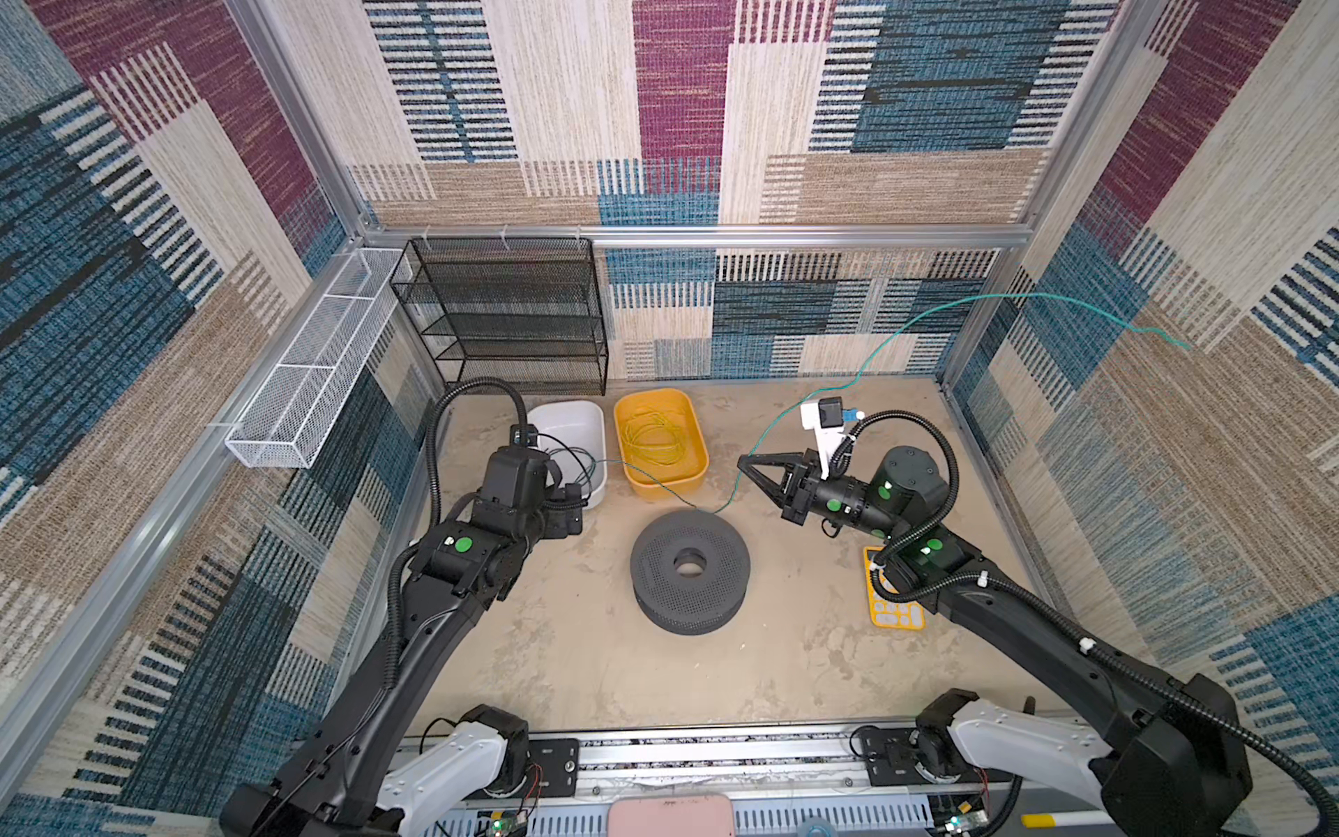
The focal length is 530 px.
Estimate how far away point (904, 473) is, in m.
0.55
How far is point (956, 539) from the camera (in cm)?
58.0
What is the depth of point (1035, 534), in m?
1.00
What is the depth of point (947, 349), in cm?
123.2
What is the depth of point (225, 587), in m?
0.66
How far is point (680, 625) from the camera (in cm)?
87.6
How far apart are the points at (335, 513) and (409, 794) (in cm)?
54.5
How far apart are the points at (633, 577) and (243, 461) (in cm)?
54.5
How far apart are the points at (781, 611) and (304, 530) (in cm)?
76.6
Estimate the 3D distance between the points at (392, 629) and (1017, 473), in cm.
109.4
